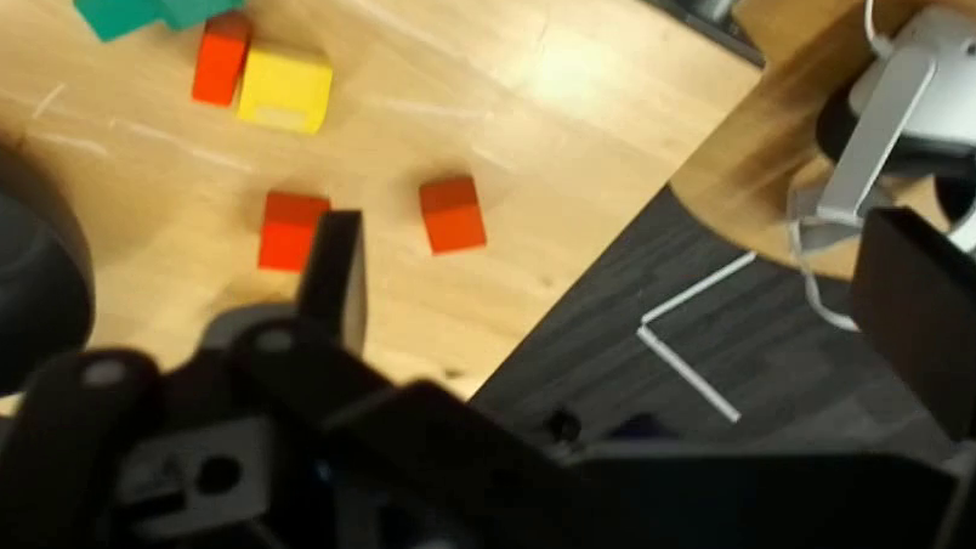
Width of the yellow block at pixel column 284, row 95 please.
Answer:
4.1 cm.
What is the true 3D distance from the red block at pixel column 295, row 210 to the yellow block at pixel column 284, row 95?
Answer:
9.4 cm.
I'd like the distance from the camera to the red block at pixel column 295, row 210.
Answer:
50.0 cm.
please estimate depth for the yellow block at pixel column 284, row 95
Answer:
42.5 cm.
